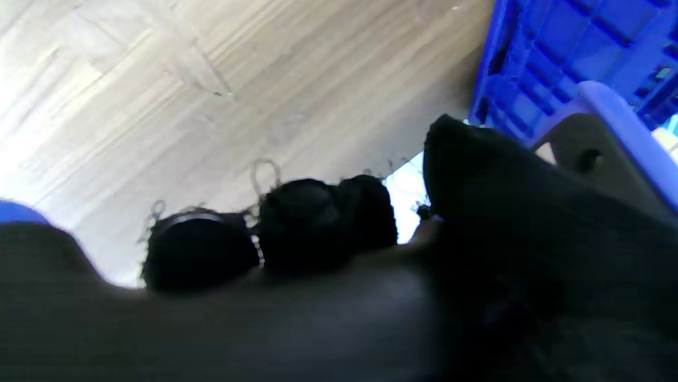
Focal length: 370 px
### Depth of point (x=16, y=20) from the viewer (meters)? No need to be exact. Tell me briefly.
The camera sees point (x=16, y=20) at a depth of 0.15m.

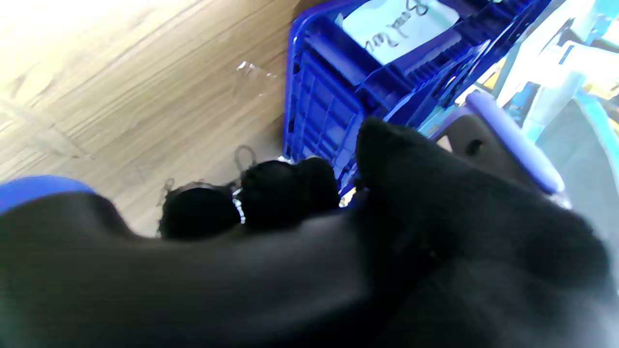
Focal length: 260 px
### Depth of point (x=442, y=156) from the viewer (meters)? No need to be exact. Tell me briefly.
The camera sees point (x=442, y=156) at a depth of 0.07m.

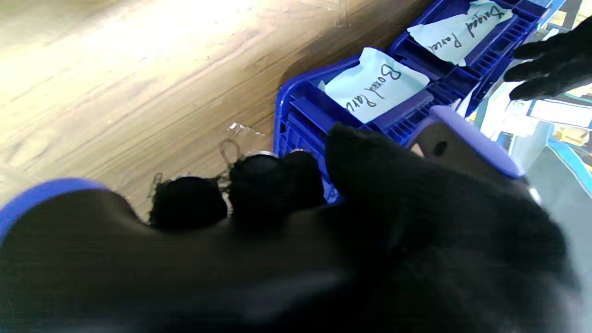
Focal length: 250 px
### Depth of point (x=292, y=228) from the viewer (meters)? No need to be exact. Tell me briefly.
The camera sees point (x=292, y=228) at a depth of 0.08m.

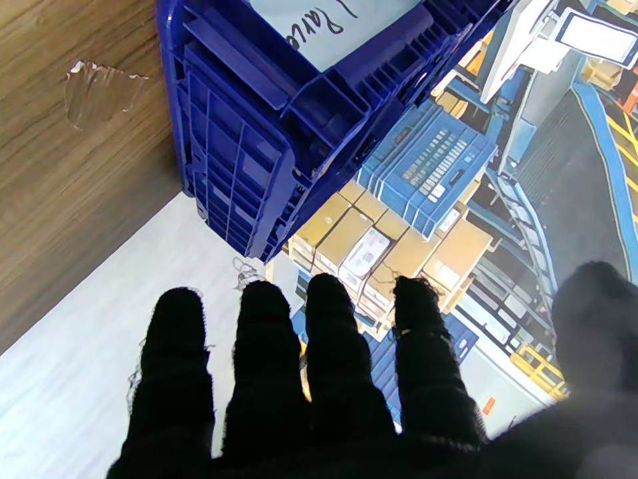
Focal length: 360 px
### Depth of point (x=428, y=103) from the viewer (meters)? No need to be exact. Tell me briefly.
The camera sees point (x=428, y=103) at a depth of 0.59m.

